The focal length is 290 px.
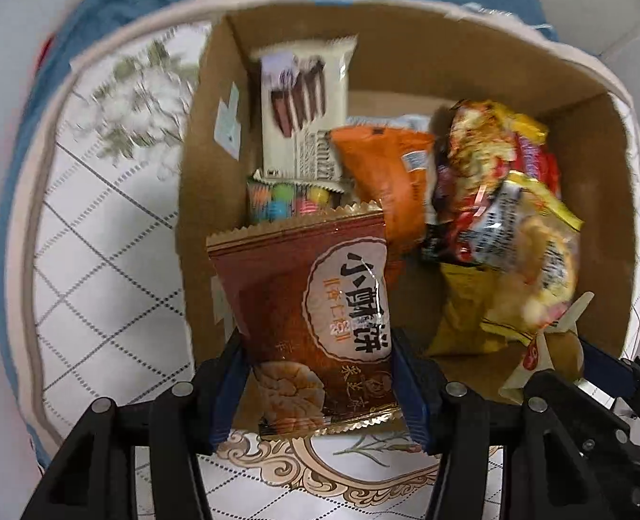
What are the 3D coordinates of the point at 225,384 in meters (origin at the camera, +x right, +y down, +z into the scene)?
(-0.029, 0.039, 0.082)

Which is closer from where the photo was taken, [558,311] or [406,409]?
[406,409]

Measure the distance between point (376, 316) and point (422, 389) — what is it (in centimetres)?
3.1

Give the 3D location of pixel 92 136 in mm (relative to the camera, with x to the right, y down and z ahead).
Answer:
(-204, -109, 182)

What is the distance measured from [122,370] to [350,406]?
0.190m

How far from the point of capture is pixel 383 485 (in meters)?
0.220

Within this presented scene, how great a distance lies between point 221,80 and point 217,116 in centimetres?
2.4

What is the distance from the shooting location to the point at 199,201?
13.7cm

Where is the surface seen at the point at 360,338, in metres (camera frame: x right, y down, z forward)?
(0.014, 0.028, 0.101)

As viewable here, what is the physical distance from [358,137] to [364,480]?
29.3 centimetres

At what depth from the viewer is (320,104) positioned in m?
0.163

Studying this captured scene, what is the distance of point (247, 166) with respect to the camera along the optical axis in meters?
0.200

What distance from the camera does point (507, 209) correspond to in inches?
7.08

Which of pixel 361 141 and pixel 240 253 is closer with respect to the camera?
pixel 240 253

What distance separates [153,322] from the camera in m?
0.191

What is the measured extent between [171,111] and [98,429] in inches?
8.76

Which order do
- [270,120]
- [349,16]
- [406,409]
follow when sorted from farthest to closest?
[270,120]
[349,16]
[406,409]

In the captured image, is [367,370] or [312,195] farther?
[312,195]

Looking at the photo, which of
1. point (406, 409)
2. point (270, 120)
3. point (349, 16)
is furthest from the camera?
point (270, 120)

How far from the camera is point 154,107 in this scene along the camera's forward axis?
7.29 inches

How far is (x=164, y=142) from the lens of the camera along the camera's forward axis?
0.634ft

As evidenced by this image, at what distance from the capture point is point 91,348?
178 mm

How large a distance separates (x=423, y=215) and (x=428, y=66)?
11.2 centimetres
